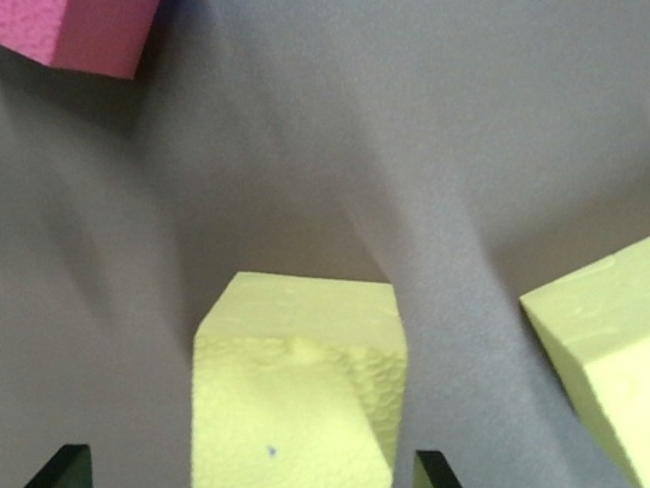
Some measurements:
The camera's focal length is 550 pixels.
Which horizontal and vertical shift centers the end effector on the yellow block located at (299, 422)?
Just 14 millimeters to the right and 21 millimeters up.
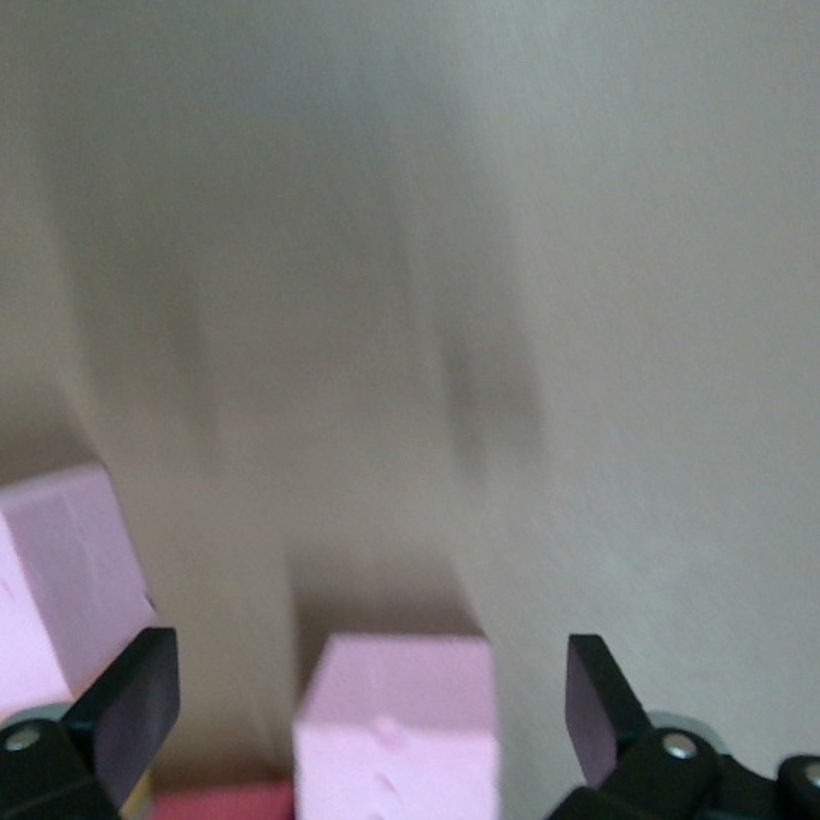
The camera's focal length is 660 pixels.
Which horizontal and vertical shift centers the end effector on the pink block located at (392, 726)?
Just 3 millimeters to the right and 30 millimeters down.
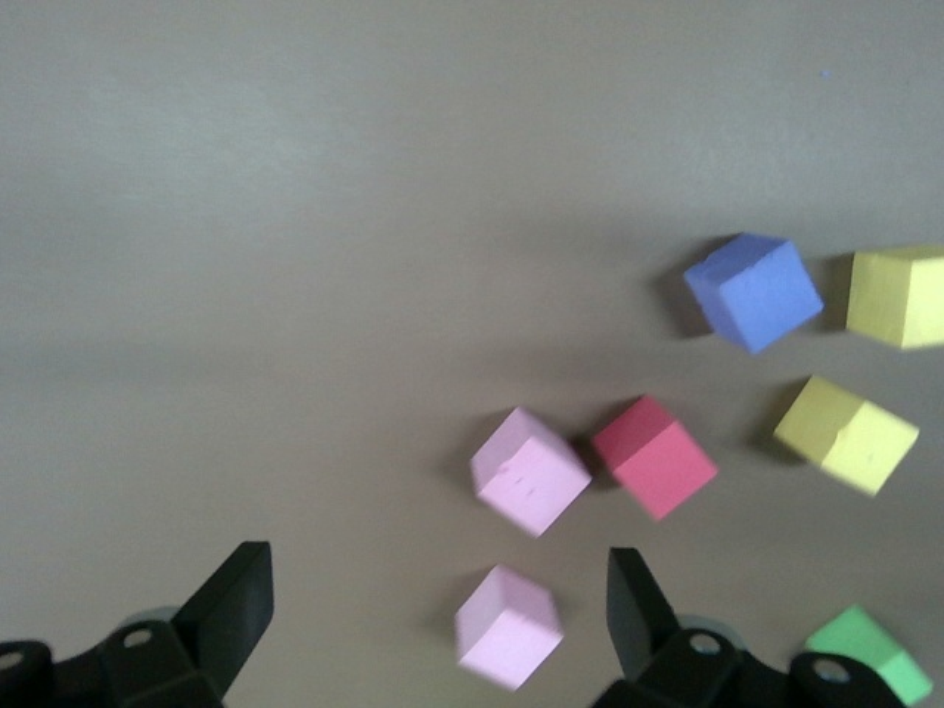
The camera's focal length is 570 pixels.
Which horizontal and vertical shift centers the end effector on the pink block located at (508, 627)?
Just 36 millimeters to the right and 183 millimeters down.
